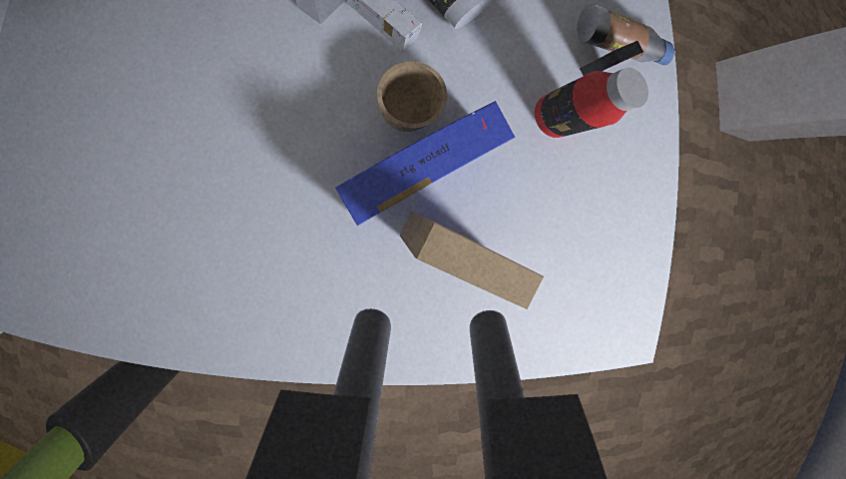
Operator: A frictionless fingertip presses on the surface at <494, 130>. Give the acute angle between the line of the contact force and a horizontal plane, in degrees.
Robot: 90 deg.
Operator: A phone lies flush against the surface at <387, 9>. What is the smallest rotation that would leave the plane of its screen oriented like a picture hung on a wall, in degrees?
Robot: 90 deg.
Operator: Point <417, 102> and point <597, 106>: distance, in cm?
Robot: 15.6cm.
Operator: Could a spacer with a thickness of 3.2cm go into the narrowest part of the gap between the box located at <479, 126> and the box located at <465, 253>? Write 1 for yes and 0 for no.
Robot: 0
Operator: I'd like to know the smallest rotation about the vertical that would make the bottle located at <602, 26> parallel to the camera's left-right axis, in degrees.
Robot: 6 deg.
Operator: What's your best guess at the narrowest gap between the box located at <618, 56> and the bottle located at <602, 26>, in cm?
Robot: 0.5cm.
